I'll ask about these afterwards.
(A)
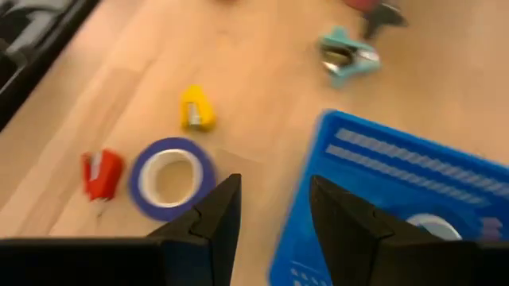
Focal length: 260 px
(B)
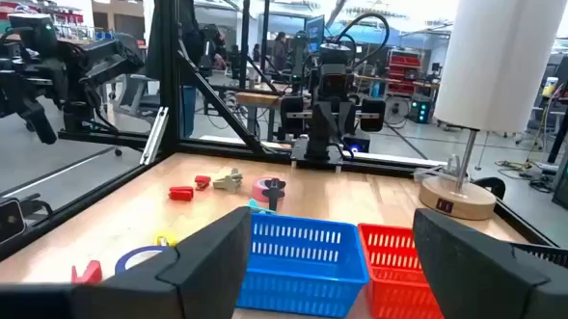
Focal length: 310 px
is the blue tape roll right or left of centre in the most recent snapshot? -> Left
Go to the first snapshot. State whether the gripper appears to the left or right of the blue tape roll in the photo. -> Right
